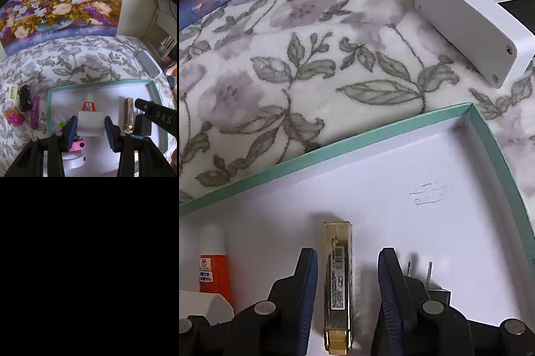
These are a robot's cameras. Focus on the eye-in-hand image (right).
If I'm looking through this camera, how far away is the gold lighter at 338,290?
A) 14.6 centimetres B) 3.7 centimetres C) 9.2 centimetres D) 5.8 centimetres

A)

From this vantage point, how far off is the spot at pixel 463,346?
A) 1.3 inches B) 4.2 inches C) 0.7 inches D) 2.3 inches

D)

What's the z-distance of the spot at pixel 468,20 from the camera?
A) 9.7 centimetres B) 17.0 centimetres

B)

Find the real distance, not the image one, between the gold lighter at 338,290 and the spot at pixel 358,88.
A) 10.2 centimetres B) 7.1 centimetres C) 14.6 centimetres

C)

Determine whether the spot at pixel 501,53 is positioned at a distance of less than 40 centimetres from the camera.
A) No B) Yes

B)

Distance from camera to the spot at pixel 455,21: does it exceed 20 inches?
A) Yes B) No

B)

